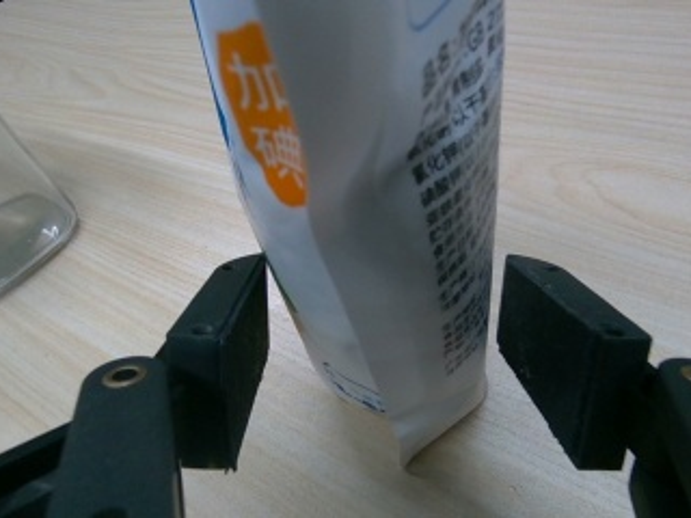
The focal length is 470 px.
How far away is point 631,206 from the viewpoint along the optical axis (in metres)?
0.174

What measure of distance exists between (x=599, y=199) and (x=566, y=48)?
117 millimetres

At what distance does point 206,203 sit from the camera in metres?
0.214

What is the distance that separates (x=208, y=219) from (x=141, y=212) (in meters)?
0.036

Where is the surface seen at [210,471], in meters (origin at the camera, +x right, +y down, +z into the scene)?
(-0.039, 0.062, 0.135)

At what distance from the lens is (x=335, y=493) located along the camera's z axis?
0.415 feet

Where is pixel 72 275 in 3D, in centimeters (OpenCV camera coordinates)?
(-11.6, 0.7, 19.8)

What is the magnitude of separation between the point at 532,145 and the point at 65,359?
206mm

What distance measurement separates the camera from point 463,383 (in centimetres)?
9.0

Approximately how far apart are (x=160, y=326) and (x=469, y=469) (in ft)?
0.381

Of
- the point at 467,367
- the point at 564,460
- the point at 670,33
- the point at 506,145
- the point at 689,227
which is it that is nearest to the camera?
the point at 467,367

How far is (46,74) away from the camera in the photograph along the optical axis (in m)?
0.342

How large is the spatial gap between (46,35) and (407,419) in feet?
1.511

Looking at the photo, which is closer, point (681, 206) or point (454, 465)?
point (454, 465)

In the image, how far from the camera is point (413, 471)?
0.415 feet

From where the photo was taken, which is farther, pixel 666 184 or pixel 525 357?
pixel 666 184

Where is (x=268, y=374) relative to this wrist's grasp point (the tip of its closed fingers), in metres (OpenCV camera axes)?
(-0.034, 0.031, 0.040)

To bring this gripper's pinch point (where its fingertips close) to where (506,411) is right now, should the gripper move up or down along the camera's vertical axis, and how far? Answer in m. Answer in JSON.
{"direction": "down", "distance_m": 0.037}

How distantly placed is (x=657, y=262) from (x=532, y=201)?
47 millimetres

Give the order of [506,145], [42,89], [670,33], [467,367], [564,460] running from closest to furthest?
1. [467,367]
2. [564,460]
3. [506,145]
4. [670,33]
5. [42,89]

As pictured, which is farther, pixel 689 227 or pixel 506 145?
pixel 506 145

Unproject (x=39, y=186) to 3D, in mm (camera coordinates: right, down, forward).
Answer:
(-130, -31, 198)

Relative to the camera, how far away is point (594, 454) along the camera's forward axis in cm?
7.4

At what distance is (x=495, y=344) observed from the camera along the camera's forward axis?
0.455 feet

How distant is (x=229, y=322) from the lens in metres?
0.073

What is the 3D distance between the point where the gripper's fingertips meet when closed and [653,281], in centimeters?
10.0

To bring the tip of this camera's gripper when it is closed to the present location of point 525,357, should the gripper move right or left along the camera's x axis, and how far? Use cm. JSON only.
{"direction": "right", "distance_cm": 2.6}
